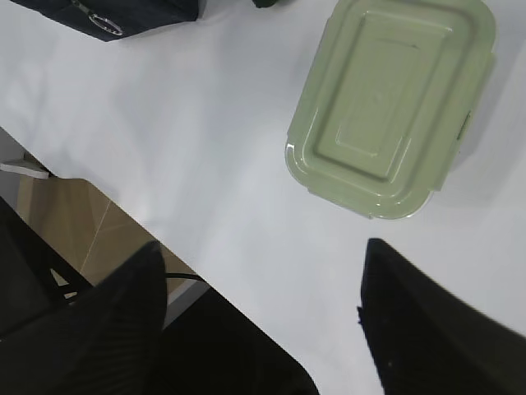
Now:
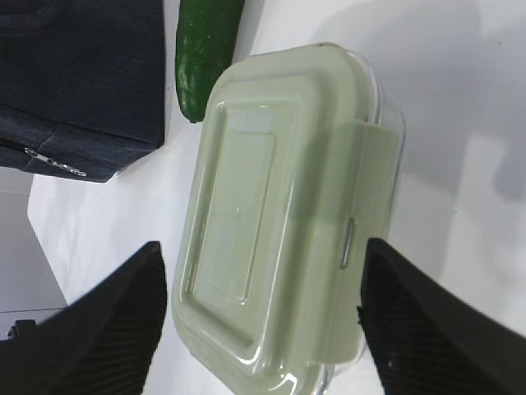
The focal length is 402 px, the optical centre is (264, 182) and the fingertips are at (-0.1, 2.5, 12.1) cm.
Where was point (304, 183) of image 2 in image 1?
[446, 87]
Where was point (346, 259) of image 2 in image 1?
[460, 135]
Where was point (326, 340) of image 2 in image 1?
[440, 177]
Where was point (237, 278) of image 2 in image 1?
[370, 140]
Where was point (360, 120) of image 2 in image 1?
[491, 52]
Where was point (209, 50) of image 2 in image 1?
out of view
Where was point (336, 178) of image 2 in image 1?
[469, 86]
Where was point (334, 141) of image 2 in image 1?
[470, 62]
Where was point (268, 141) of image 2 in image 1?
[412, 52]
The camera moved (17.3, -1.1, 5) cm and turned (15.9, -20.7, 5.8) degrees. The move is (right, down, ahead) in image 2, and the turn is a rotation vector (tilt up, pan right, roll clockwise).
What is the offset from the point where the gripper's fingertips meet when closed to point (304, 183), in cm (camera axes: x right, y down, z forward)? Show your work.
Same point in image 1: (446, 87)
Lens distortion: small
With the camera's turn undone = (446, 87) rotated by (-15.9, 20.7, -5.8) degrees = (645, 161)
Parallax in x = 645 - 304 = 341 px
Pixels from centre = 645 - 264 = 381 px
Depth = (focal length · move right - pixels from centre · move ahead) / parallax = (402 · 17.3 - 381 · 5) / 341 = (6954.6 - 1905) / 341 = 5049.6 / 341 = 14.8 cm
Right of the camera = (x - centre x) · depth / focal length = (304 - 264) · 14.8 / 402 = 1.5 cm
Down from the camera = (y - centre y) · depth / focal length = (183 - 182) · 14.8 / 402 = 0.0 cm
Offset = (right, down, depth) - fingertips = (1.5, 0.0, 14.8) - (-0.1, 2.5, 12.1) = (1.6, -2.5, 2.7) cm
If I closed now, would that point be between the fingertips? no
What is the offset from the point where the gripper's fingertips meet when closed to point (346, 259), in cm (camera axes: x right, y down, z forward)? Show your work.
Same point in image 1: (460, 135)
Lens distortion: small
With the camera's turn undone = (460, 135) rotated by (-15.9, 20.7, -5.8) degrees = (688, 217)
Parallax in x = 688 - 346 = 342 px
Pixels from centre = 688 - 264 = 424 px
Depth = (focal length · move right - pixels from centre · move ahead) / parallax = (402 · 17.3 - 424 · 5) / 342 = (6954.6 - 2120) / 342 = 4834.6 / 342 = 14.1 cm
Right of the camera = (x - centre x) · depth / focal length = (346 - 264) · 14.1 / 402 = 2.9 cm
Down from the camera = (y - centre y) · depth / focal length = (259 - 182) · 14.1 / 402 = 2.7 cm
Offset = (right, down, depth) - fingertips = (2.9, 2.7, 14.1) - (-0.1, 2.5, 12.1) = (3.0, 0.2, 2.0) cm
If I closed now, would that point be between the fingertips? no
